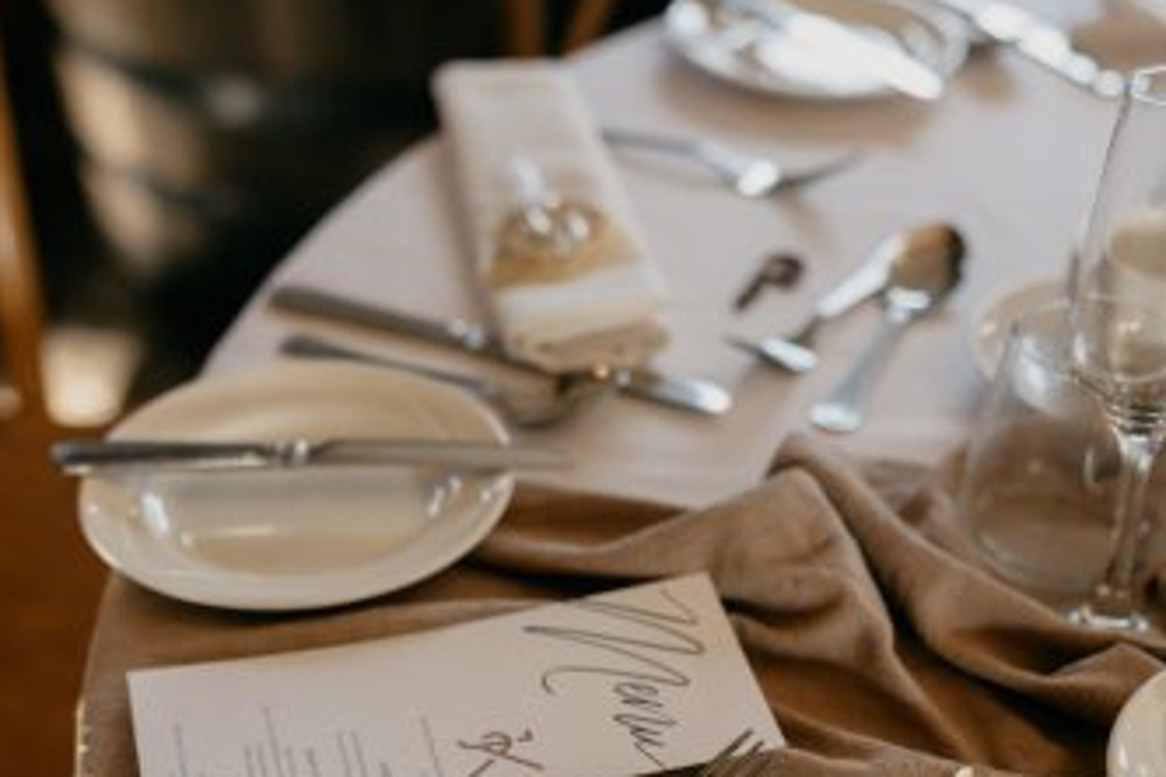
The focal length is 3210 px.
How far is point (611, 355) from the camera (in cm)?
114.0
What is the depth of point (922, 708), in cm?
96.5
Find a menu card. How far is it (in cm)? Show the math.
Position in the image: (446, 708)
Endpoints: (138, 750), (747, 666)
Size in pixels = √((747 − 138)² + (750 − 666)²) = 615 px
Real size ≈ 18.3 cm
Depth = focal length × real size ÷ size in pixels = 3210 × 18.3 ÷ 615 = 95.5 cm
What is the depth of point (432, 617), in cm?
99.5
